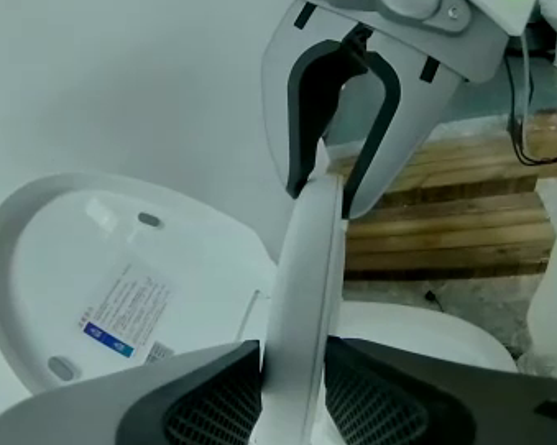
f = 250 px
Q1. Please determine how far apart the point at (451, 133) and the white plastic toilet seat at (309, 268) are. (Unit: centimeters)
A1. It's about 137.3 cm.

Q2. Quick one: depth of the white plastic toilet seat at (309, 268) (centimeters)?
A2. 11.1 cm, roughly.

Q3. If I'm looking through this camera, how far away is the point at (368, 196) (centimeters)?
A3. Close to 13.0 cm.

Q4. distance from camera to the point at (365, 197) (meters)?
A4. The depth is 0.131 m.

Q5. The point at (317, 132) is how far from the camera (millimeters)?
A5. 149 mm or so.

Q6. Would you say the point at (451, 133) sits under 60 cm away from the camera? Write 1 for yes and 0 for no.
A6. 0

